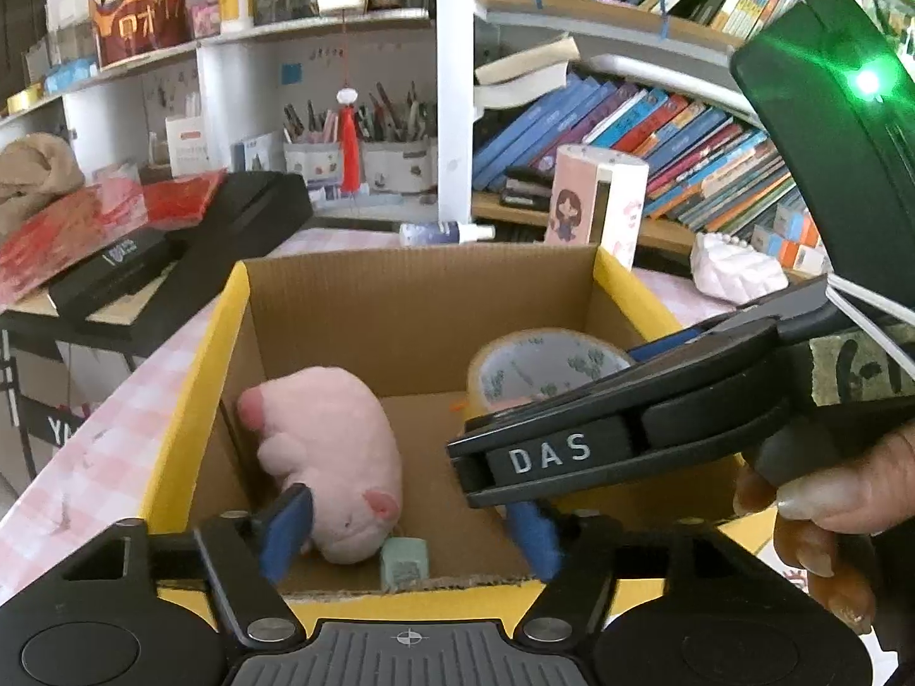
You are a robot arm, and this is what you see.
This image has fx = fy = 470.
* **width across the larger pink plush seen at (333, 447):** 6.4 cm
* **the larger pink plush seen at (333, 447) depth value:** 22.3 cm
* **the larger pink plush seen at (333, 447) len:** 9.9 cm
